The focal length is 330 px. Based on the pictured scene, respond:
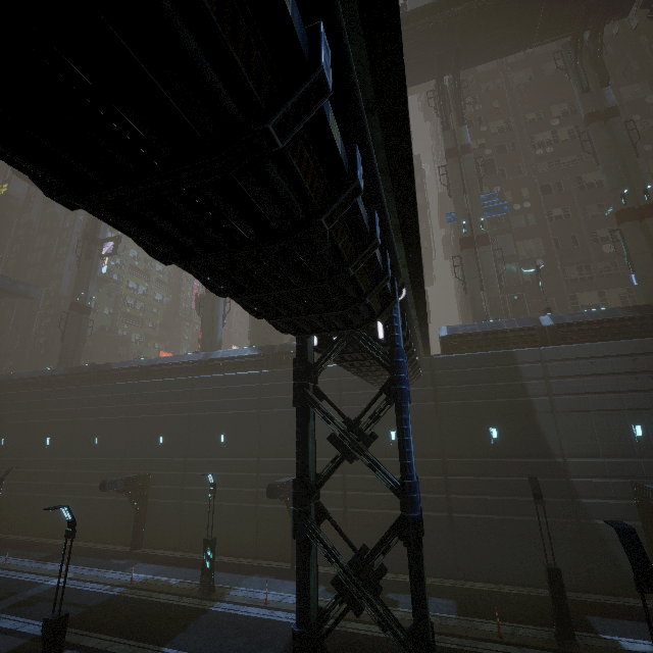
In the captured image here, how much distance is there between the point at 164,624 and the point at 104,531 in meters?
14.8

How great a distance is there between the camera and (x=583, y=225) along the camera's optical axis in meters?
29.6

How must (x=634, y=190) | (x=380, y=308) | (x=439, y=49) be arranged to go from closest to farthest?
(x=380, y=308), (x=634, y=190), (x=439, y=49)

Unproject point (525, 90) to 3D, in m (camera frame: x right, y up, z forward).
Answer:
(22.28, 26.38, 36.47)

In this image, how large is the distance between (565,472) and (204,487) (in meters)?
22.2

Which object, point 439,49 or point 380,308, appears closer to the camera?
point 380,308

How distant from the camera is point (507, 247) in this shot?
100ft

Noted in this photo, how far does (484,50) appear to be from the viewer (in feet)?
91.5

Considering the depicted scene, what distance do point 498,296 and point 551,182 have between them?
56.4ft

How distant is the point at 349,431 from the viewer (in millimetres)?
8016

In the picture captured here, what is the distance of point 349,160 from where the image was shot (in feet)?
13.0

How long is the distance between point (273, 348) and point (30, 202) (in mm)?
64081

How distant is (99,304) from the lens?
51.9 m

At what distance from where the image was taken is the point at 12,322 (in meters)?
53.2

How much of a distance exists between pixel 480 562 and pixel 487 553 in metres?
0.61

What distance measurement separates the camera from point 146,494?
2381 cm

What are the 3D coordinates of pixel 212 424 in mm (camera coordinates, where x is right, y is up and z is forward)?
(-8439, -7303, 24219)

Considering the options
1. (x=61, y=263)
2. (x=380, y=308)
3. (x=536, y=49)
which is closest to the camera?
(x=380, y=308)

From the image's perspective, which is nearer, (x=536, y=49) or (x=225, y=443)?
(x=225, y=443)

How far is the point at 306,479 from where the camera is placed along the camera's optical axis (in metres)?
7.99

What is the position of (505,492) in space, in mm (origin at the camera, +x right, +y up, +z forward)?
(9563, -8855, 17438)

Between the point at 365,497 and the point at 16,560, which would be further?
the point at 16,560

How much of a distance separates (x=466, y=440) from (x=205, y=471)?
17.8 m
